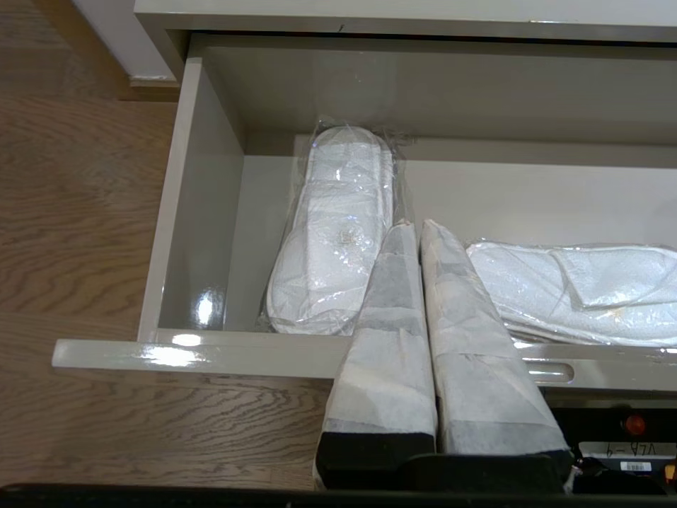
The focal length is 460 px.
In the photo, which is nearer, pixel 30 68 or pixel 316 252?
pixel 316 252

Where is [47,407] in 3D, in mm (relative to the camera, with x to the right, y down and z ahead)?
(-542, 288, 897)

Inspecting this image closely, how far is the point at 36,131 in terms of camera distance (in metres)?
1.023

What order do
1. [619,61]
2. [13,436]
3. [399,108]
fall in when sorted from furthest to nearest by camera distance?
[13,436], [399,108], [619,61]

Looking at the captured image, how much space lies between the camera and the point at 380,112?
18.86 inches

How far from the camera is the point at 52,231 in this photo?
0.966 metres

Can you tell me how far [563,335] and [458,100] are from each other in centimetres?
26.4

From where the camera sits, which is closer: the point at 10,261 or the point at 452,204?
the point at 452,204

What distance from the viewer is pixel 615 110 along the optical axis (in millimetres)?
439

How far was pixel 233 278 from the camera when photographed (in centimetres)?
47.2

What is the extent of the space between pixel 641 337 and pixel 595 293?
0.062m

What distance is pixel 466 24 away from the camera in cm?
33.0

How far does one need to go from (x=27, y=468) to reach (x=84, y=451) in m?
0.107

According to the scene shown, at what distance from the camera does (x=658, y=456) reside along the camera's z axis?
0.563 m

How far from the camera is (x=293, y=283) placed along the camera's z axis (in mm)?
452

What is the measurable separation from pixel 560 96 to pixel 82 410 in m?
0.943

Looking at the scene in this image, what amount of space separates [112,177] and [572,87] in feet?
2.908

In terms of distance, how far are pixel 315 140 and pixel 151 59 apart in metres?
0.606

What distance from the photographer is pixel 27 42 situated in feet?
3.551

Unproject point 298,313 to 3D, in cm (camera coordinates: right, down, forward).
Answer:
(-3.7, 5.7, 44.1)

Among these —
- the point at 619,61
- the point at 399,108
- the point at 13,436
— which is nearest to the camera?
the point at 619,61

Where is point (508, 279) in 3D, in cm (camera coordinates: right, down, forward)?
(18.4, 2.7, 48.0)

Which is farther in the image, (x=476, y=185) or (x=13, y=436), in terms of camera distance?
(x=13, y=436)
